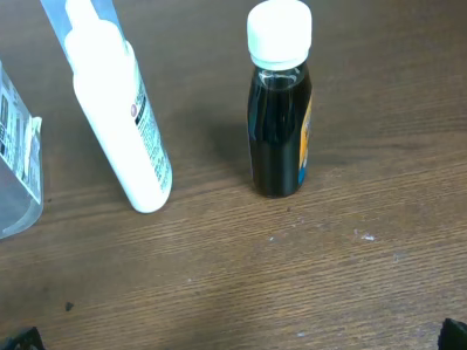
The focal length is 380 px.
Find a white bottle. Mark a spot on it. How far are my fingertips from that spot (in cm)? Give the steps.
Where the fingertips would meet: at (225, 348), depth ≈ 9.5 cm
White bottle: at (108, 83), depth ≈ 18.3 cm
Ahead = object depth − fingertip depth = 18.3 − 9.5 = 8.8 cm
Right of the fingertips ≈ -5.7 cm
Down from the fingertips ≈ -9.5 cm
Distance = √(ahead² + right² + down²) = √(8.8² + (-5.7)² + (-9.5)²) = 14.1 cm
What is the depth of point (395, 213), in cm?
23.3
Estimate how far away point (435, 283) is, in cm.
20.4
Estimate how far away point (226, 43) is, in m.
0.37
